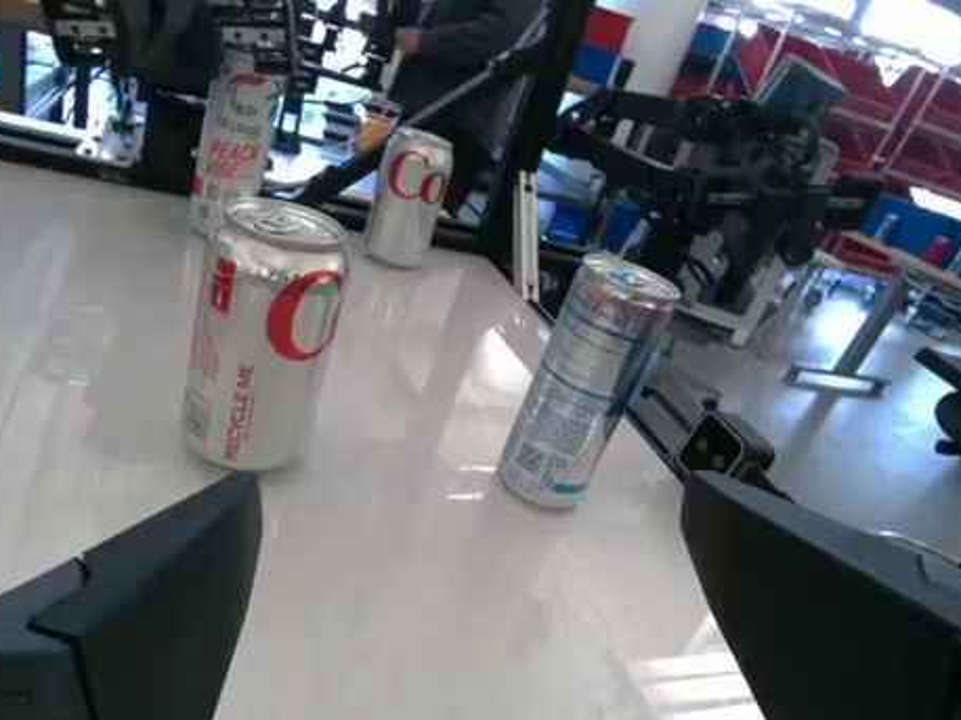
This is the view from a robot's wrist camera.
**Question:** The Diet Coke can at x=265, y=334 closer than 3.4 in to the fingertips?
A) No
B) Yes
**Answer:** A) No

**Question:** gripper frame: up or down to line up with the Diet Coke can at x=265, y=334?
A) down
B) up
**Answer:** A) down

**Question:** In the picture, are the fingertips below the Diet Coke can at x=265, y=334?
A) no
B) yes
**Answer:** B) yes

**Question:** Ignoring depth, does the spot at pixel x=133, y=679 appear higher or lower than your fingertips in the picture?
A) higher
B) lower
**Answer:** B) lower

